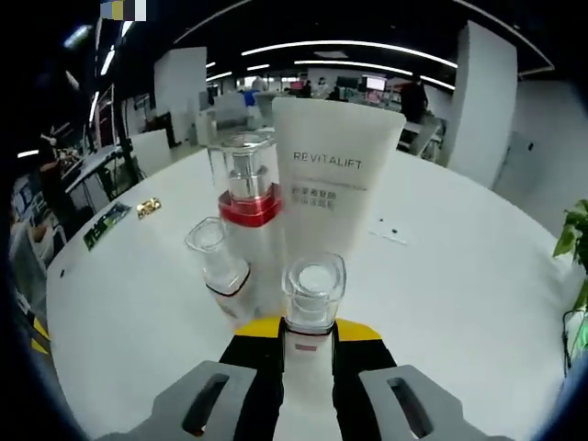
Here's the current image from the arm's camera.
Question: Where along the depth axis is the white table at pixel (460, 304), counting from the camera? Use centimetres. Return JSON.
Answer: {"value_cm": 19.1}

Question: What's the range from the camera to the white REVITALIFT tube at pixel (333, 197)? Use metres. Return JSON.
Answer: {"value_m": 0.092}

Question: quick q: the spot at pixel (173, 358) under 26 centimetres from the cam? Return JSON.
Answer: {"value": true}

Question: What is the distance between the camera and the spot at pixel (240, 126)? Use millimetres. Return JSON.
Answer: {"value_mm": 2266}

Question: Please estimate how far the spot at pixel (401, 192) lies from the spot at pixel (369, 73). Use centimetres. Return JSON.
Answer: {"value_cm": 500.4}

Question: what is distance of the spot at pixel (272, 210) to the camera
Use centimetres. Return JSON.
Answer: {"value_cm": 11.4}

